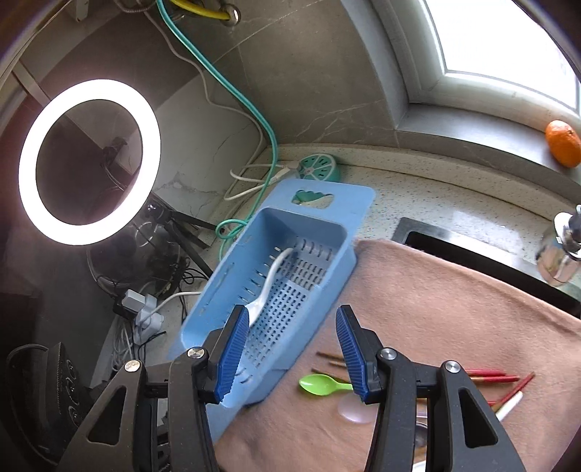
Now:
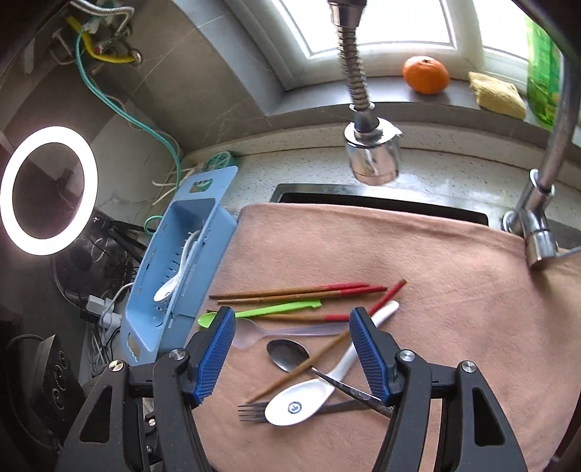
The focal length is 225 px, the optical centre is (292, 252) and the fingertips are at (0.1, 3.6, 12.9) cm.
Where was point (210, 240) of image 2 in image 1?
[334, 280]
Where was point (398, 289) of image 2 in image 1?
[527, 382]
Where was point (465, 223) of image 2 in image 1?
[578, 320]
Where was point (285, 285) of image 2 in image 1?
[426, 361]
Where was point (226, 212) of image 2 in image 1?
[350, 244]
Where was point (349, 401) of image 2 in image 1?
out of view
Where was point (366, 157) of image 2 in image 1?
[562, 259]
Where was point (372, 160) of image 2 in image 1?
[564, 263]
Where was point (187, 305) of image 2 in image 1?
[285, 358]
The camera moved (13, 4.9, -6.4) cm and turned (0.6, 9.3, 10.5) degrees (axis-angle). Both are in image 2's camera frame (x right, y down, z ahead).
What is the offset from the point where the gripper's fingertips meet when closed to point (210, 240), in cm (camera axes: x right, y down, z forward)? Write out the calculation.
Match in image 1: (334, 280)
Lens distortion: small
Corrected for the turn = (334, 280) rotated by (-0.6, -9.3, -10.5) degrees = (302, 277)
Parallax in x = 302 - 210 = 92 px
Pixels from centre = 302 - 292 = 10 px
Depth = (focal length * move right - pixels from centre * move ahead) / parallax = (225 * 13 - 10 * (-6.4)) / 92 = (2925 - (-64)) / 92 = 2989 / 92 = 32.5 cm
Right of the camera ≈ -12.4 cm
Down from the camera ≈ -1.7 cm
From the fingertips = (right, down, depth) - fingertips = (-12.4, -1.7, 32.5) - (0.1, 3.6, 12.9) = (-12.5, -5.3, 19.6) cm
Between the fingers? no
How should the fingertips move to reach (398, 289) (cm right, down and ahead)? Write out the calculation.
Match in image 1: (527, 382)
Lens distortion: too large to triangulate
Estimated depth ≈ 19.2 cm
Right of the camera ≈ 10.0 cm
Down from the camera ≈ 3.5 cm
From the fingertips = (right, down, depth) - fingertips = (10.0, 3.5, 19.2) - (0.1, 3.6, 12.9) = (9.9, -0.1, 6.3) cm
Between the fingers? no
